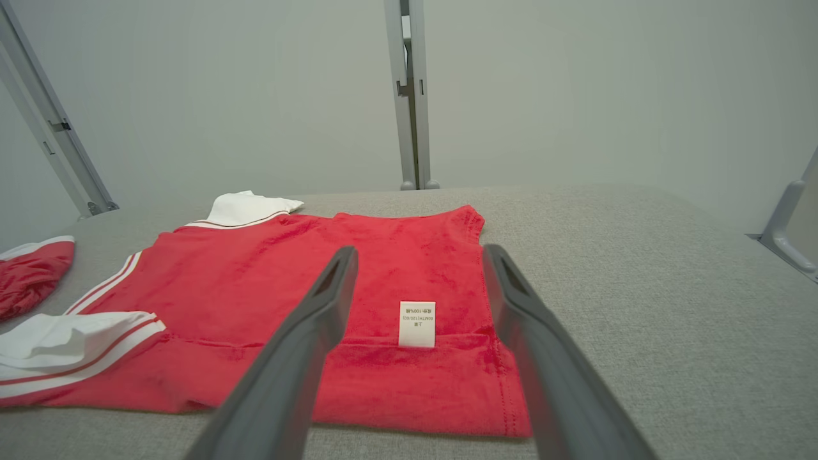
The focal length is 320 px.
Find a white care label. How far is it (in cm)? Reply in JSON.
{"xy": [416, 333], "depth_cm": 22.7}
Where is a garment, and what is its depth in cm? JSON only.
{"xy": [220, 278], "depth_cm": 32.3}
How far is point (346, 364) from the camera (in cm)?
22.1
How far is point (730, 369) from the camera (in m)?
0.209
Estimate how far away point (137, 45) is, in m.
0.775
